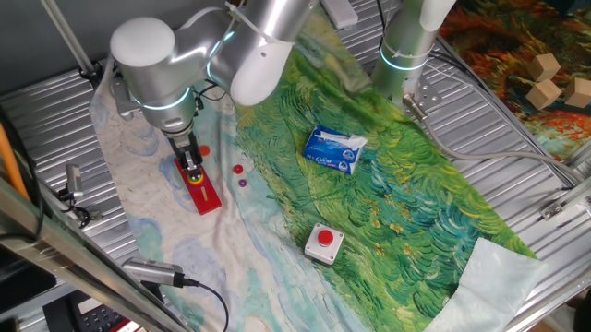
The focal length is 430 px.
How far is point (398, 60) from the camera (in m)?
1.066
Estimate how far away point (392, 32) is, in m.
1.022
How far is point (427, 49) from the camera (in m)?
1.037
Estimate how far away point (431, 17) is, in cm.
92.7
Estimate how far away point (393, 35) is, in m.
1.023
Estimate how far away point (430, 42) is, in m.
1.023
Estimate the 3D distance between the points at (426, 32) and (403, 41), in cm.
5.8
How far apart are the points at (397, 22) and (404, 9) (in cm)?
4.3
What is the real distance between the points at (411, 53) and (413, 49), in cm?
1.6
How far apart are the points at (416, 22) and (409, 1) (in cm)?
5.4
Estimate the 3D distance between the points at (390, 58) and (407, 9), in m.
0.152
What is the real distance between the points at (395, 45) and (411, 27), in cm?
7.2
